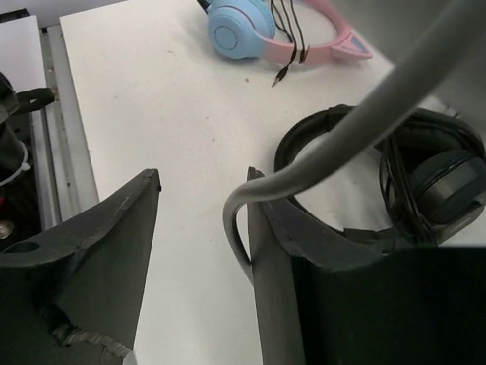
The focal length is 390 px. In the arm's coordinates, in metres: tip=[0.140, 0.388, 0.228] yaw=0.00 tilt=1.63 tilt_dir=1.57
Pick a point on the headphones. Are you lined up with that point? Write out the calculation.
Headphones: pixel (241, 23)
Going straight down, the gripper lands at: (219, 335)
Offset right in the image: about 0.028 m
Offset up in the image: about 0.317 m
Image right, in the arm's axes = (cos(yaw), sin(yaw)) = (cos(0.00), sin(0.00)) = (1.000, 0.000)
Image up, in the arm's axes = (-sin(yaw), cos(yaw)) = (0.000, 1.000)
Move = offset right * image right + offset up * image up = 0.028 * (1.000, 0.000) + 0.317 * (0.000, 1.000) = (0.028, 0.317) m
New position = tip + move = (0.140, 0.388) + (0.028, 0.317) = (0.168, 0.705) m
Distance to move = sqrt(0.028^2 + 0.317^2) = 0.318 m
Lined up (within 0.02 m)? 0.318 >= 0.02, so no
